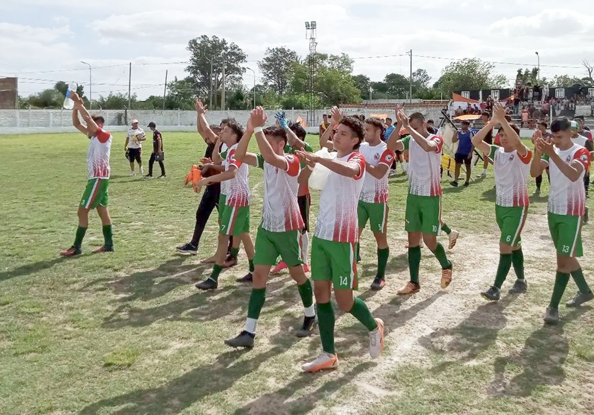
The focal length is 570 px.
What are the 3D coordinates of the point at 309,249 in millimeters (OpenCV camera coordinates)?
(200, 677, 9102)

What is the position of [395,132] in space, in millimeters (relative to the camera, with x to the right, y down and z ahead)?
(1195, -915, 6910)

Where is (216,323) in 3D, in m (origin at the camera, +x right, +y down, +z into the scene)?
(-0.88, 1.25, 6.12)

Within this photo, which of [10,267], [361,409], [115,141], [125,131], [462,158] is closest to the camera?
[361,409]

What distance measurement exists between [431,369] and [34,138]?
1644 inches

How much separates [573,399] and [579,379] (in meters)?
0.39

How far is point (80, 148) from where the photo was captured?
101 feet

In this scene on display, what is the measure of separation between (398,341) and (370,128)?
261 cm

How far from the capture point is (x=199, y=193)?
15.5 metres

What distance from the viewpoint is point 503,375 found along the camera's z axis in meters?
4.89

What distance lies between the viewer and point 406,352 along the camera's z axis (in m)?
5.41

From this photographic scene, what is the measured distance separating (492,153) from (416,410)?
3776 millimetres

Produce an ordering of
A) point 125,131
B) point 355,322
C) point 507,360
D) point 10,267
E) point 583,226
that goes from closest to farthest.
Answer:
point 507,360
point 355,322
point 10,267
point 583,226
point 125,131

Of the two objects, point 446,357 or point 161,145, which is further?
point 161,145

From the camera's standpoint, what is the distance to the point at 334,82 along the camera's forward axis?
72375 millimetres

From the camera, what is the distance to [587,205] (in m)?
13.1

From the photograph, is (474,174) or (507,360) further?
(474,174)

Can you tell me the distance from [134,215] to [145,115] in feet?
163

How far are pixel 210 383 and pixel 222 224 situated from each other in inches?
111

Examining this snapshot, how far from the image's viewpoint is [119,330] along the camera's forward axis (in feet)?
19.5

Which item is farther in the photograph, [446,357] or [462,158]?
[462,158]

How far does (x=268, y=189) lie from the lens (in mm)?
5590

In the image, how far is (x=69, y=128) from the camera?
51.8 m
